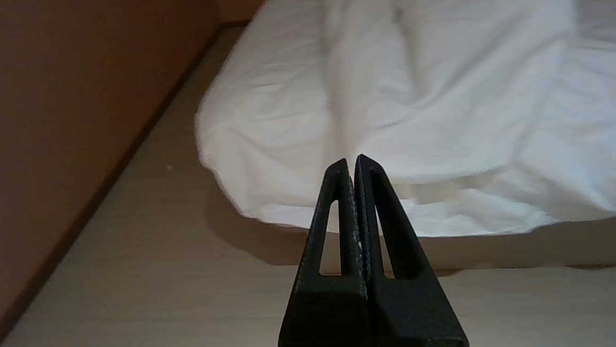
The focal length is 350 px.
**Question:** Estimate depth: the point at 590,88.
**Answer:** 524 millimetres

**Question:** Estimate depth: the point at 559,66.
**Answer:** 489 millimetres

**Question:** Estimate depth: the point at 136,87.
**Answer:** 1668 millimetres

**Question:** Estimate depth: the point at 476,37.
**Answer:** 484 millimetres

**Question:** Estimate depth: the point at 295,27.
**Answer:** 884 millimetres

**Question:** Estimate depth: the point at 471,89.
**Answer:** 467 millimetres

